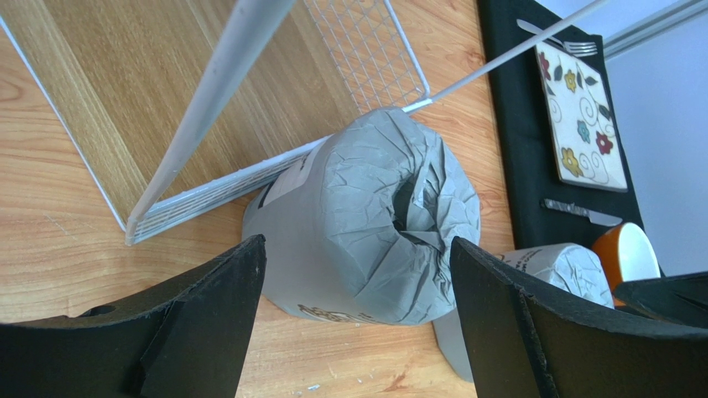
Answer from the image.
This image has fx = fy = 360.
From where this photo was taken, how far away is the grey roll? Roughly 6 in from the viewpoint.
